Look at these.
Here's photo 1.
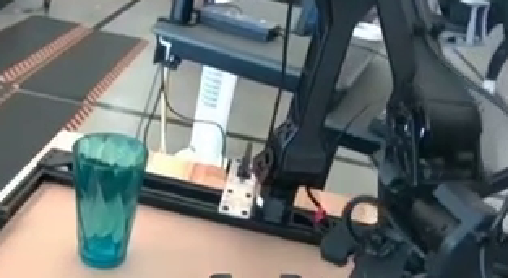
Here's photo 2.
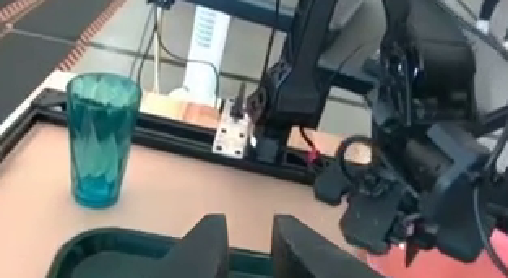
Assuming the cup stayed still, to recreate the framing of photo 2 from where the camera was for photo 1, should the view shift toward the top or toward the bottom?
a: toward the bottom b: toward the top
a
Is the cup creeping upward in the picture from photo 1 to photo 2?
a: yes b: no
a
